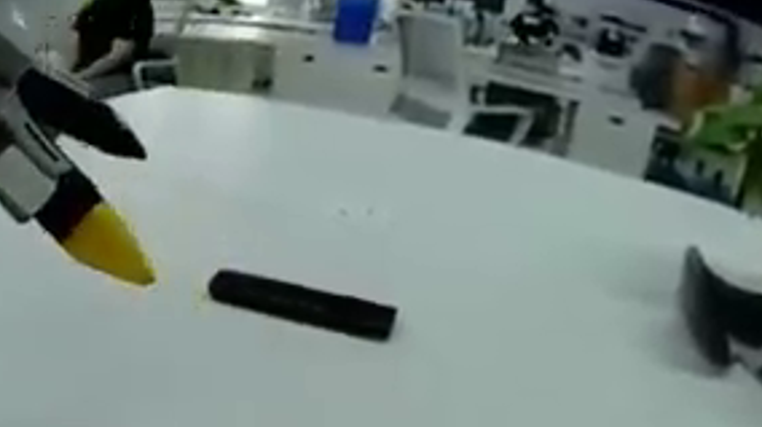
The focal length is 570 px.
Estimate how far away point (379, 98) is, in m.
2.490
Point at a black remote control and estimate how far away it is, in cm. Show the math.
Location: (363, 318)
Edges: (210, 282), (393, 325)
Size in pixels = sqrt((393 - 210)**2 + (325 - 282)**2) = 188 px
Real size ~ 15.2 cm
Distance = focal length * real size / size in pixels = 570 * 15.2 / 188 = 46.1 cm
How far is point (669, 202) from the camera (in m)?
0.950
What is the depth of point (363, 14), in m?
3.105
